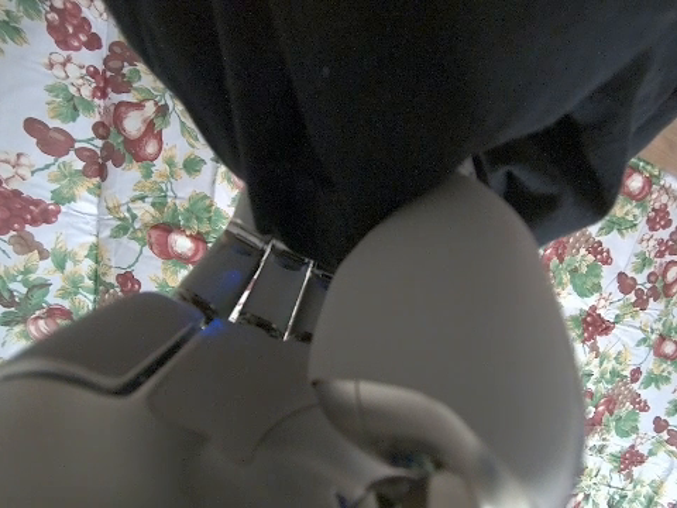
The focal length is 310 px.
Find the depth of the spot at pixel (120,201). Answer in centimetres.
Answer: 53.0 cm
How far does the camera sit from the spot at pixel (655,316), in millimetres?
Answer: 704 mm
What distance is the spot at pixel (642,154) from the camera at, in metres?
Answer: 0.603 m
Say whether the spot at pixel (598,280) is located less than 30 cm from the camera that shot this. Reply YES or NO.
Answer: NO
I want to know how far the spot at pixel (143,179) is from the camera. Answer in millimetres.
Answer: 525 mm
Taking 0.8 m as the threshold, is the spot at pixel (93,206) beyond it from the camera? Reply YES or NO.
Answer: NO
